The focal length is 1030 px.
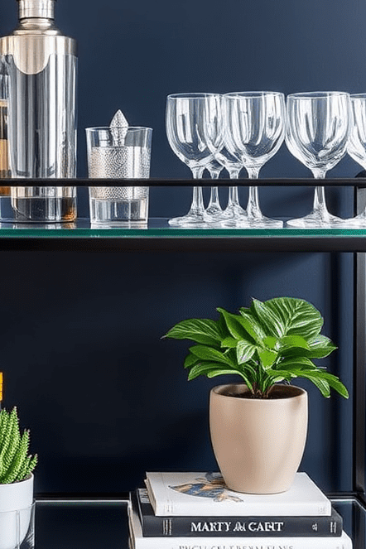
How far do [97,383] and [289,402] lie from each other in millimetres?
408

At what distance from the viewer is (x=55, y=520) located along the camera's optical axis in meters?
1.58

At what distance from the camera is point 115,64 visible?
171 centimetres

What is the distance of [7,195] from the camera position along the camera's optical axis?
155 centimetres

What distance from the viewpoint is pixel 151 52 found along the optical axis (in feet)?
5.63

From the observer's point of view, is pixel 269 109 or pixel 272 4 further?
pixel 272 4

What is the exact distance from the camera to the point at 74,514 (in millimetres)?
1616

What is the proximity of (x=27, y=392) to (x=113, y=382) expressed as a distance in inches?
5.7

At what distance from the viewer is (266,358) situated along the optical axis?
1.45 meters

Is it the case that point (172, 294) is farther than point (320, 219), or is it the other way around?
point (172, 294)

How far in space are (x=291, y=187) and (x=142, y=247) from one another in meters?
0.51

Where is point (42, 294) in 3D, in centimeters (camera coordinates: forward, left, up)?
(172, 24, -3)

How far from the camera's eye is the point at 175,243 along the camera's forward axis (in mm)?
1311

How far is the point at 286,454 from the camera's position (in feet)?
4.81

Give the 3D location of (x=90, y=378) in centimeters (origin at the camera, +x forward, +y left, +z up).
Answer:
(173, 16, -18)

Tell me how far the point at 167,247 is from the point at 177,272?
16.8 inches

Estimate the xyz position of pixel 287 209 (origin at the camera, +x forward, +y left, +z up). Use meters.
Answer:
(1.76, -0.18, 0.11)

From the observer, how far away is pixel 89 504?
1.67m

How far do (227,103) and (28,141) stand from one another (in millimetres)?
301

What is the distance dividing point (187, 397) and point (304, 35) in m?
0.63
